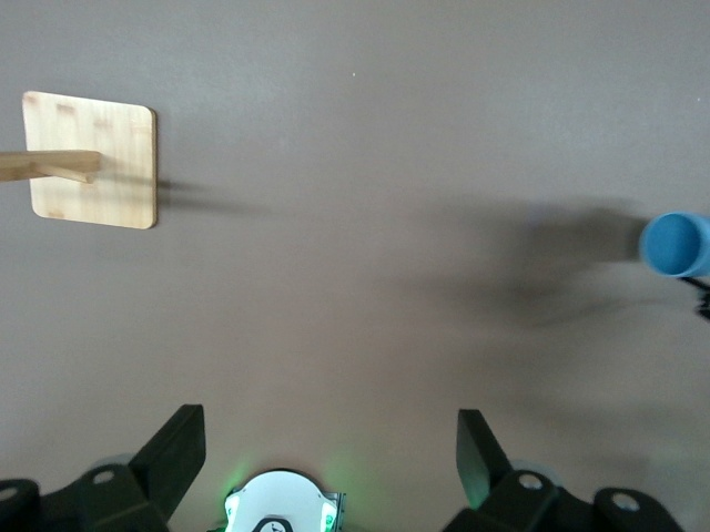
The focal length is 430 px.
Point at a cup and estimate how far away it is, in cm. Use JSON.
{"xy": [677, 244], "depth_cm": 55.7}
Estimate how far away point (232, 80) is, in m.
0.539
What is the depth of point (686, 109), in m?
0.563
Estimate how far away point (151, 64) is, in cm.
53.1
